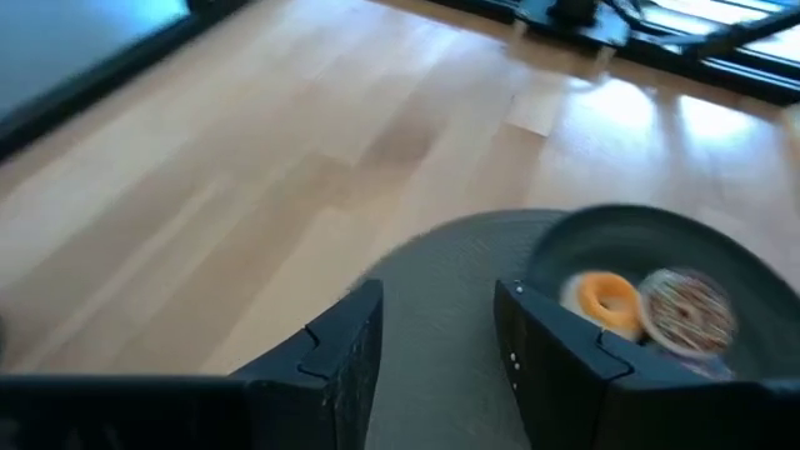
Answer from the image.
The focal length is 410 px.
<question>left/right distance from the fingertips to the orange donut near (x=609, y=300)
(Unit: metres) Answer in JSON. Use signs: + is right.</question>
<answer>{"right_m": 0.119}</answer>
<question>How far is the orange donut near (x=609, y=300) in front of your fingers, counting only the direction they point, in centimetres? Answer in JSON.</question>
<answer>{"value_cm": 12.7}</answer>
